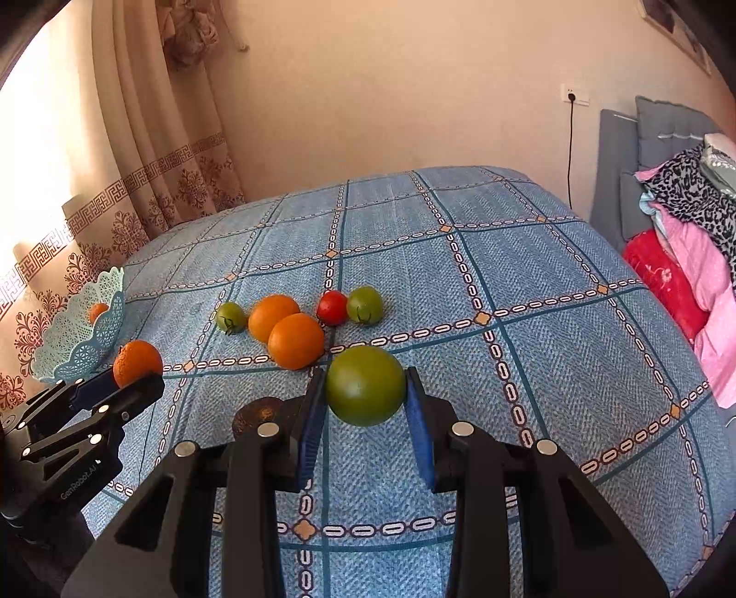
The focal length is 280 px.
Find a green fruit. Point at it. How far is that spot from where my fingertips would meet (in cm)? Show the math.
Where the fingertips would meet: pixel (368, 381), depth ≈ 12.9 cm
Green fruit: pixel (366, 381), depth ≈ 10.0 cm
Forward = object depth - fingertip depth = 10.0 - 12.9 = -2.9 cm
Right of the fingertips ≈ -0.1 cm
Down from the fingertips ≈ -0.8 cm
Distance = √(forward² + right² + down²) = √((-2.9)² + (-0.1)² + (-0.8)²) = 3.0 cm
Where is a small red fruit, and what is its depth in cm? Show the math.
Location: (333, 304)
Opposite edges: (332, 290), (332, 325)
Apparent span = 325 - 290 = 35 px
Physical span ≈ 2.7 cm
Depth = focal length × physical span / apparent span = 280 × 2.7 / 35 = 21.6 cm
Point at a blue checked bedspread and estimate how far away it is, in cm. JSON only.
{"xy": [517, 316], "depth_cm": 18.7}
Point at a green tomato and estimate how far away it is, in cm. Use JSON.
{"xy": [231, 318], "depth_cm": 22.4}
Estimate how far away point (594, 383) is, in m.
0.131
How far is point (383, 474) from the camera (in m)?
0.134
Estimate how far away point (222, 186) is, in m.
0.982
